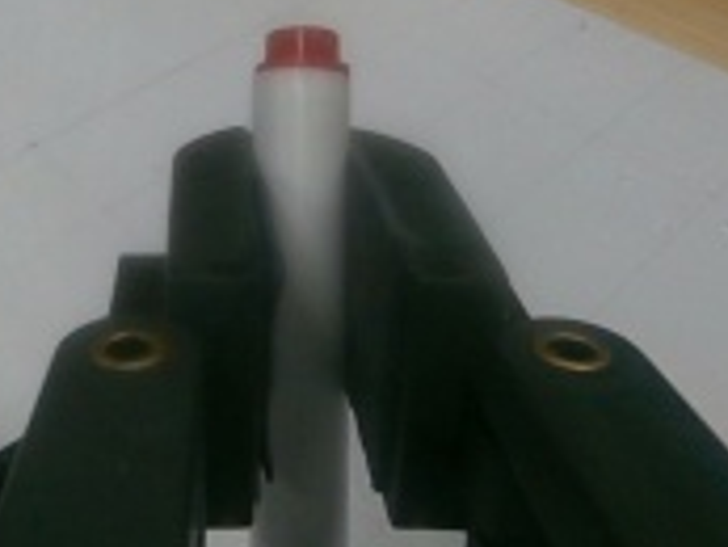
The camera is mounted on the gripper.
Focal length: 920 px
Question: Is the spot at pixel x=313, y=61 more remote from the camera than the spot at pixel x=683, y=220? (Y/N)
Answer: N.

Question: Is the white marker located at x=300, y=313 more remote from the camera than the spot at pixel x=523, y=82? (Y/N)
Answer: N.

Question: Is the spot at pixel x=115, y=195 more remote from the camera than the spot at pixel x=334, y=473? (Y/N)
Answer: Y.

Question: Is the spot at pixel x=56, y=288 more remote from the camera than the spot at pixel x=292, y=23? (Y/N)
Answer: N.

